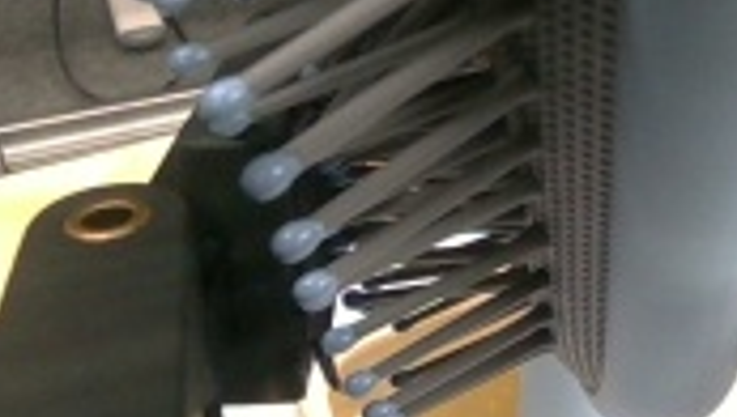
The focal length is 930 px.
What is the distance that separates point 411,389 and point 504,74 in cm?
3.5

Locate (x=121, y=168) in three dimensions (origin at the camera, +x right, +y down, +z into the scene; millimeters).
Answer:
(-107, -19, 420)

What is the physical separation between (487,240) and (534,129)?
0.015 m

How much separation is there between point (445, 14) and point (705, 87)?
0.072 feet

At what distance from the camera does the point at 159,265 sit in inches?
3.00

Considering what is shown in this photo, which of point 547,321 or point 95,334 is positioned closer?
point 95,334

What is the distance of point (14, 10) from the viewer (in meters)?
1.434

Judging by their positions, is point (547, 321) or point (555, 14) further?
point (547, 321)

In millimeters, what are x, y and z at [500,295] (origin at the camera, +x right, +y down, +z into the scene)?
(13, 9, 92)

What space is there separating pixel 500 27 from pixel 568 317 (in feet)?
0.111

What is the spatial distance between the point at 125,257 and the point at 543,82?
36 millimetres

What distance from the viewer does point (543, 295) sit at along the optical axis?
0.301 ft

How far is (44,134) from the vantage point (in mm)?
1286

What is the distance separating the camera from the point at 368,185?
0.262ft

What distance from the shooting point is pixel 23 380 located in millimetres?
65

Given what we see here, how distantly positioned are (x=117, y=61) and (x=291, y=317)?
4.436 ft

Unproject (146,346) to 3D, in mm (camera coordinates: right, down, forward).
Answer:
(-15, 9, 68)

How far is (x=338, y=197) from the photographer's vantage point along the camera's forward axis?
0.263 ft

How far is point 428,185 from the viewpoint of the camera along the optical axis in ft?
0.274

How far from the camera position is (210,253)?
3.43 inches
